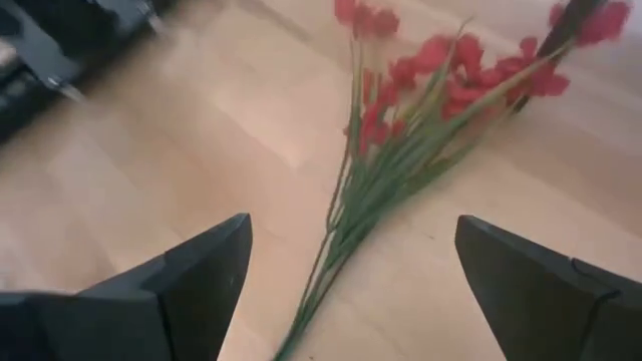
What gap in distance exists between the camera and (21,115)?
0.287 metres

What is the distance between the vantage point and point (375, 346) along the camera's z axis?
0.177 meters

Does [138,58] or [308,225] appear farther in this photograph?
[138,58]

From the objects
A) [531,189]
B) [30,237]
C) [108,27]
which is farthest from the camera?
[108,27]

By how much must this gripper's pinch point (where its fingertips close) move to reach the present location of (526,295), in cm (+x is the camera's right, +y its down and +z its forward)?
(3.6, 0.8, -3.7)

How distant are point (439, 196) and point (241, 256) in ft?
0.489

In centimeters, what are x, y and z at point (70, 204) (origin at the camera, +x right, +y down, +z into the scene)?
(-19.3, 1.9, 24.7)

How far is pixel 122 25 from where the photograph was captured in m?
0.296

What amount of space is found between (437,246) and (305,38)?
201 mm

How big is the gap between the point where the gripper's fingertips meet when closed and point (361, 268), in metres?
0.094

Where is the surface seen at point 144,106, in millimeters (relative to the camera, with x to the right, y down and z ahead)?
(-150, -63, 275)

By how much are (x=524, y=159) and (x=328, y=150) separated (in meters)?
0.129

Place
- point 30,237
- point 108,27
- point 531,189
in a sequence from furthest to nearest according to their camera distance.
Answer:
point 108,27 → point 30,237 → point 531,189

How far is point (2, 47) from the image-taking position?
286 millimetres

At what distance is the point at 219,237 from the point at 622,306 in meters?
0.084

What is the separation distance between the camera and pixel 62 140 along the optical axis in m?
0.274

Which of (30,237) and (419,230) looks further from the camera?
(30,237)

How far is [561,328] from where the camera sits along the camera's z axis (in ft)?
0.207

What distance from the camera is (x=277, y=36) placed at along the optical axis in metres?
0.284

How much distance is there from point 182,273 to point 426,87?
0.216 metres

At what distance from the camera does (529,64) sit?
0.764 ft

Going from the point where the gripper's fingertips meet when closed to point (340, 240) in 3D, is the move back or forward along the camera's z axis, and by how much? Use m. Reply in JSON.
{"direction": "forward", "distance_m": 0.091}

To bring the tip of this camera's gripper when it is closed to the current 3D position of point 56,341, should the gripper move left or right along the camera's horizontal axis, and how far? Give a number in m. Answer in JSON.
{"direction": "left", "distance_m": 0.042}

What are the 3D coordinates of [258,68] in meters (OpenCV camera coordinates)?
(-0.052, -0.094, 0.272)

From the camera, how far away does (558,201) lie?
193 millimetres

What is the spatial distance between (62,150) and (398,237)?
28.2 centimetres
